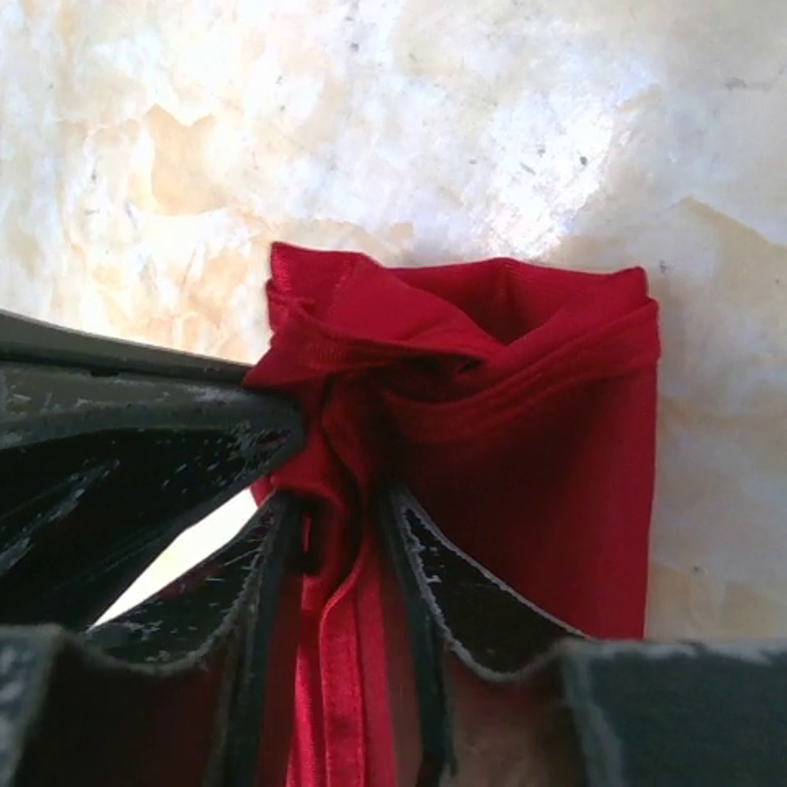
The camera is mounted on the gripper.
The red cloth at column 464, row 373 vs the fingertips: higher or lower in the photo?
higher
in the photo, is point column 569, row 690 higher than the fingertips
no
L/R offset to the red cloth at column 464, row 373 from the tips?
right: 2.1 cm
